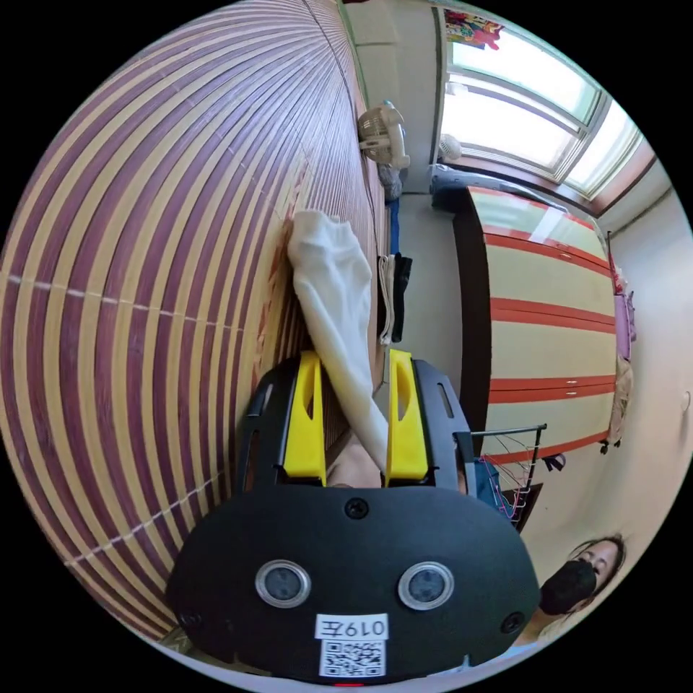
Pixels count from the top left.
depth reading for pixel column 481, row 429	112 cm
proximity winner pixel column 415, row 173 vs pixel column 397, row 295	pixel column 397, row 295
pixel column 397, row 295 distance from pixel column 481, row 429	103 cm
viewer distance to pixel column 479, row 411	118 cm
nearer of pixel column 505, row 477 and pixel column 494, row 432	pixel column 494, row 432
